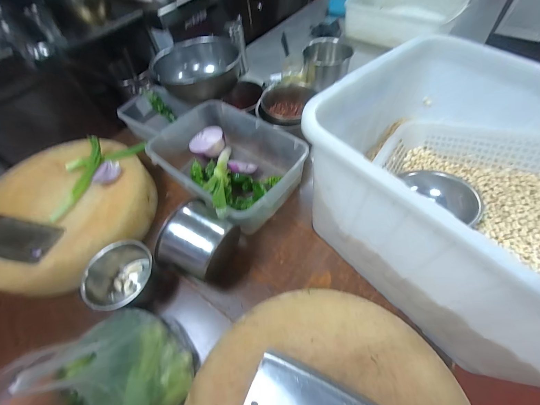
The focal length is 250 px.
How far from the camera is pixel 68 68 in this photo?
44.57 inches

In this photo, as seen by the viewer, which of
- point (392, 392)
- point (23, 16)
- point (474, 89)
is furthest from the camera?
point (23, 16)

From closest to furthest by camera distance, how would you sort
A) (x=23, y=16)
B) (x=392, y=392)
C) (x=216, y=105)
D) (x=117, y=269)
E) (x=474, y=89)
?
(x=392, y=392)
(x=474, y=89)
(x=117, y=269)
(x=216, y=105)
(x=23, y=16)

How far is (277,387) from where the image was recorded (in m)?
0.36

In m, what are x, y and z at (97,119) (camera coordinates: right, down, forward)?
(-0.909, -0.438, 1.325)

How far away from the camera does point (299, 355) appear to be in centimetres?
38.9

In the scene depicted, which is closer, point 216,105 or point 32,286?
point 32,286

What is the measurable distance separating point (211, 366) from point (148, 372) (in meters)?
0.12

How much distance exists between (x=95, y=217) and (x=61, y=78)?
1.05 meters

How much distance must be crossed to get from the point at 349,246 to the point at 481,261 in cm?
24.9

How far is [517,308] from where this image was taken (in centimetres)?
24.5

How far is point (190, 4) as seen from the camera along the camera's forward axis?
1.40 meters

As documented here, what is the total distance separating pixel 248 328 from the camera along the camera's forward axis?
0.41 m

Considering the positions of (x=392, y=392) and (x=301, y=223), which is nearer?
(x=392, y=392)

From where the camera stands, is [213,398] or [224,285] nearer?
[213,398]

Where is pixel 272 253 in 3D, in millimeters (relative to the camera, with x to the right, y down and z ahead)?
(7, 117, 567)

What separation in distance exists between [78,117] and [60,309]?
1129 mm

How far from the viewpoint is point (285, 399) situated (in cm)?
35.4

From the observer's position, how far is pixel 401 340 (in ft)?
1.26

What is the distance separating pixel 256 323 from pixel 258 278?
12.8 cm

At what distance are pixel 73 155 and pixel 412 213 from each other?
31.78 inches

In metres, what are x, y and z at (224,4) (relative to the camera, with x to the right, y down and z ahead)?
(-0.284, -1.242, 1.568)

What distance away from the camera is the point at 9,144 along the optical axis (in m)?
1.12
